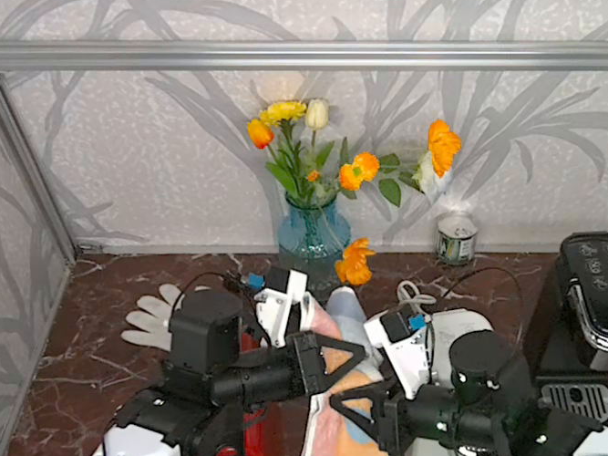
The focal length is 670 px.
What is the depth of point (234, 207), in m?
1.20
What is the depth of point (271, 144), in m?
1.01
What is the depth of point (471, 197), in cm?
119.7
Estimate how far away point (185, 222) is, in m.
1.23
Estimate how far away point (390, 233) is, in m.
1.25
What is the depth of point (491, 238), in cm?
126.3
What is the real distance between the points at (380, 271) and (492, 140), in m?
0.30
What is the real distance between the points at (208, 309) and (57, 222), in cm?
71.5
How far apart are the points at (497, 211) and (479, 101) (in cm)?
23.2
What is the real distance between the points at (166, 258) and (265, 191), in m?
0.24
